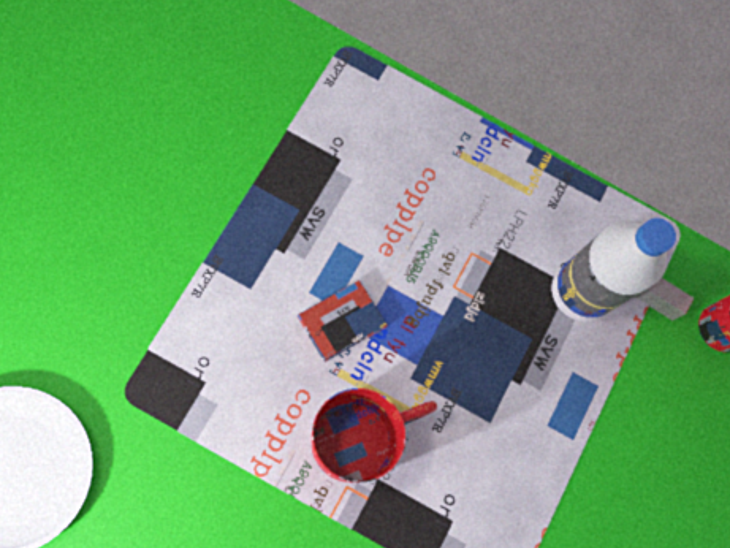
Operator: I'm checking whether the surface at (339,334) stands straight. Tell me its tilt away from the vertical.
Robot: 90 deg
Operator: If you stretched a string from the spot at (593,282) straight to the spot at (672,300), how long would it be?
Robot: 12.3 cm
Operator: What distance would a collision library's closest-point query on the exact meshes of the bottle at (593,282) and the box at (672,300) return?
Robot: 1.8 cm
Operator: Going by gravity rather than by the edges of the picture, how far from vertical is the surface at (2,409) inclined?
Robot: 63 deg
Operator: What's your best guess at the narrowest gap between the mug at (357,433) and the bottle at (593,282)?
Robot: 17.6 cm
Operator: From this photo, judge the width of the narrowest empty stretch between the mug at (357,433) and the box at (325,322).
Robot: 4.3 cm
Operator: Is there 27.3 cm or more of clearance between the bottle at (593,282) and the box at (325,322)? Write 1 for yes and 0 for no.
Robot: 0
